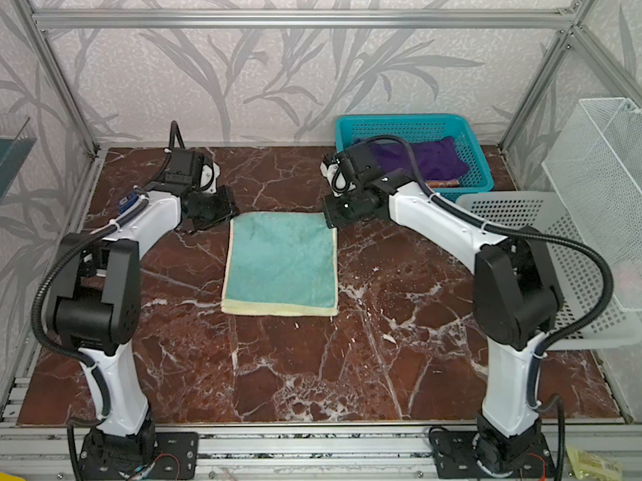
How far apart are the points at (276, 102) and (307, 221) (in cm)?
37.7
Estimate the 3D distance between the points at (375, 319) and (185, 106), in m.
0.729
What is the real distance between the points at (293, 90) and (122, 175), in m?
0.517
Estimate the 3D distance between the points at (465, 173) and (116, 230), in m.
0.887
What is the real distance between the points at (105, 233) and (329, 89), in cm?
77.0
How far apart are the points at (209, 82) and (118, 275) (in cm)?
71.5
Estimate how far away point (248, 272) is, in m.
0.981
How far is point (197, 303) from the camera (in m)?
0.946
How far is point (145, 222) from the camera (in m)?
0.625
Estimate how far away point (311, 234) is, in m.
0.980
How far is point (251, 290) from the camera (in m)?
0.962
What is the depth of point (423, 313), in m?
0.935
